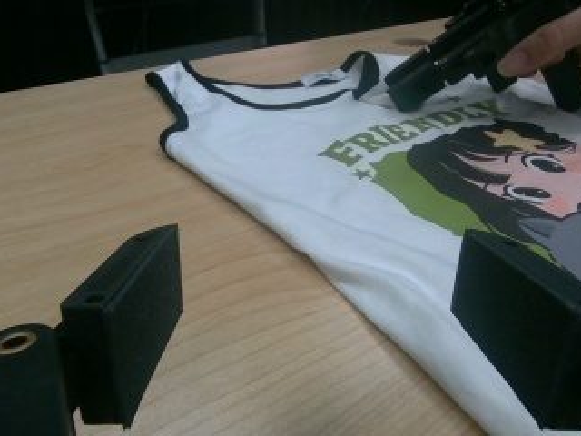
How far is the spot at (98, 22) from me, looking through this camera?
Answer: Approximately 1.570 m
How far would I have to move to get from the spot at (98, 22) to the spot at (451, 231) in a straight line?
Answer: Approximately 1.804 m
Say whether the spot at (451, 231) sits closer to the lens than the spot at (233, 346) does. Write 1 for yes and 0 for no.
Answer: 0
What's the range from the camera to the spot at (345, 280)?
Answer: Approximately 0.173 m
the depth at the spot at (567, 229)?
Answer: Approximately 0.202 m
In this picture, how far from the camera is the spot at (35, 289)?
Answer: Approximately 0.173 m
What distance is the spot at (293, 306) from the camera at?
Answer: Approximately 0.166 m
